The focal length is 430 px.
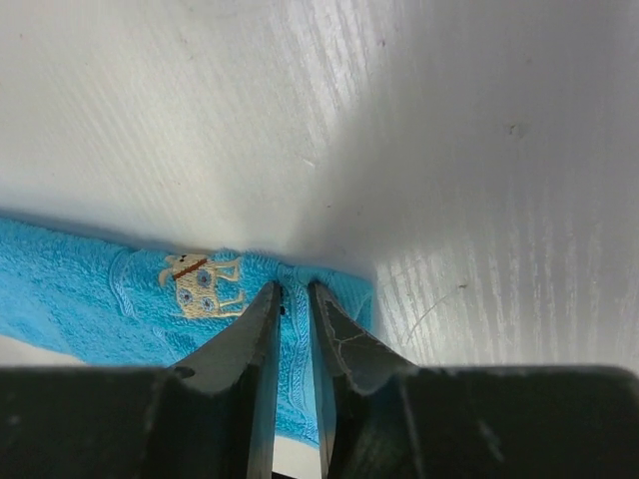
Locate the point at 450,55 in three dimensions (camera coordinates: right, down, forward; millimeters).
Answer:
(26, -36, 86)

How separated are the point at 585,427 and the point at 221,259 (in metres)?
0.132

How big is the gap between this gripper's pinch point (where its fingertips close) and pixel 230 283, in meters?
0.024

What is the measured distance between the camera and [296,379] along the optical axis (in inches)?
6.69

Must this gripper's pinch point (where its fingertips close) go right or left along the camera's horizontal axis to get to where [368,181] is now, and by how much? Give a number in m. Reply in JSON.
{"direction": "right", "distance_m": 0.021}

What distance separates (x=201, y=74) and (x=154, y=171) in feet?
0.145

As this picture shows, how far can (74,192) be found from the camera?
0.537 feet

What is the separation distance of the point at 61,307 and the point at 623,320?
23.1 cm

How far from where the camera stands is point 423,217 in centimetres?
11.4

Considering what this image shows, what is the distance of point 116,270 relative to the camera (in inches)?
6.71

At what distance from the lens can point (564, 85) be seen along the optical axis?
83 mm

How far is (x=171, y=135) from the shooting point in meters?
0.126

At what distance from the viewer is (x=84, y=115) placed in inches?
5.26

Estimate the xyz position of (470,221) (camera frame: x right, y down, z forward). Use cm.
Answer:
(3.8, -0.5, 11.0)

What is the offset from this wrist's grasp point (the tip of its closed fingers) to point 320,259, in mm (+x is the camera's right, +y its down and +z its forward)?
(9, -11, -10)

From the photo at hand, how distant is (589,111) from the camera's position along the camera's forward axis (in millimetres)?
84

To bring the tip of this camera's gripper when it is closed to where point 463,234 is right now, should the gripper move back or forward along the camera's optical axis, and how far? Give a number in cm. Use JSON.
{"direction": "back", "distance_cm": 3.6}

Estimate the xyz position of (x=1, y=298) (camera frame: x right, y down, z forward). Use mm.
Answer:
(-184, 34, 239)

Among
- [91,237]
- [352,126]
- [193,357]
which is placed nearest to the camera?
[193,357]

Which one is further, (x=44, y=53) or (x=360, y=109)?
(x=44, y=53)

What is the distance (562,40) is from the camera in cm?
7.8

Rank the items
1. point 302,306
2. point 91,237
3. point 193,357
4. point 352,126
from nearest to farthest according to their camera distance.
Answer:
point 193,357 < point 352,126 < point 302,306 < point 91,237

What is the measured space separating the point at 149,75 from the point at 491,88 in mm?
86

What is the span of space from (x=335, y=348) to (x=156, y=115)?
85 millimetres

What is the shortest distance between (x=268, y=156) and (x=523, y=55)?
0.213 feet

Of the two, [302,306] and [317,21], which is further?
[302,306]

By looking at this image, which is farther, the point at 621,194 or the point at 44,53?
the point at 44,53
